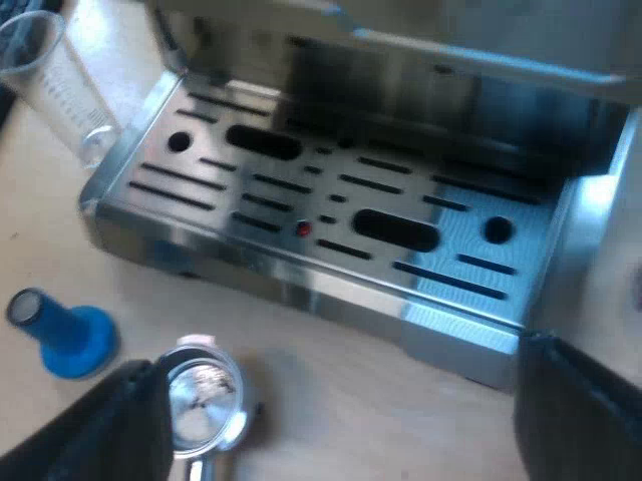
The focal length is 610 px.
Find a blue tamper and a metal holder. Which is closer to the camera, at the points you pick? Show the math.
Blue tamper: at (65, 336), depth ~ 38.8 cm
Metal holder: at (206, 396), depth ~ 34.7 cm
Depths: 34.7 < 38.8
Closer: metal holder
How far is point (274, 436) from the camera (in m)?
0.375
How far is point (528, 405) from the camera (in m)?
0.106
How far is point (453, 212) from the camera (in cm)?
36.3
